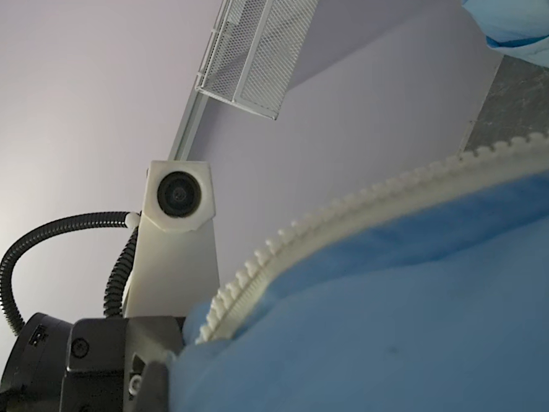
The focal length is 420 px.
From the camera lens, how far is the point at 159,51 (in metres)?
0.602

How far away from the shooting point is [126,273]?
22.0 cm

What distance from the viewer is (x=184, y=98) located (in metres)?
0.624

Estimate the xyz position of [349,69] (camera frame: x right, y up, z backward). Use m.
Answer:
(0.111, 0.201, -0.671)

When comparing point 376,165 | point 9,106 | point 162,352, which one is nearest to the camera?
point 162,352

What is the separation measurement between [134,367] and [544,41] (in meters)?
0.540

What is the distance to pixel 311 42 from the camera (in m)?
0.651

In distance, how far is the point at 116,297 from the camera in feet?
0.701

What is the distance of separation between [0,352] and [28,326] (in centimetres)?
53.8

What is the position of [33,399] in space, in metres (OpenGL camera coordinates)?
(-0.146, -0.111, -0.242)

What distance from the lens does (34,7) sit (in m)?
0.554

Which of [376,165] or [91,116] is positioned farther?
[376,165]

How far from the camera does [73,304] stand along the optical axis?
2.211 feet

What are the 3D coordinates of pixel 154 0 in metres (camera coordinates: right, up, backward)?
(-0.180, 0.295, -0.583)

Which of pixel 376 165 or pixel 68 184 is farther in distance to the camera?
pixel 376 165

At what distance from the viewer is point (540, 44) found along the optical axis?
52.3 centimetres

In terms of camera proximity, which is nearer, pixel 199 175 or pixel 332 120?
pixel 199 175

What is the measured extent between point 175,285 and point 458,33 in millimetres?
636

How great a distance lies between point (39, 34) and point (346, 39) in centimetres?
48.0

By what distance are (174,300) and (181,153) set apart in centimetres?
44.8

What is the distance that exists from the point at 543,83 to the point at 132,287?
535mm

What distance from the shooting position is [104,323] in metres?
0.179

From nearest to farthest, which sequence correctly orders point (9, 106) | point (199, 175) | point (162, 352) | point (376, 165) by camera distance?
point (162, 352), point (199, 175), point (9, 106), point (376, 165)
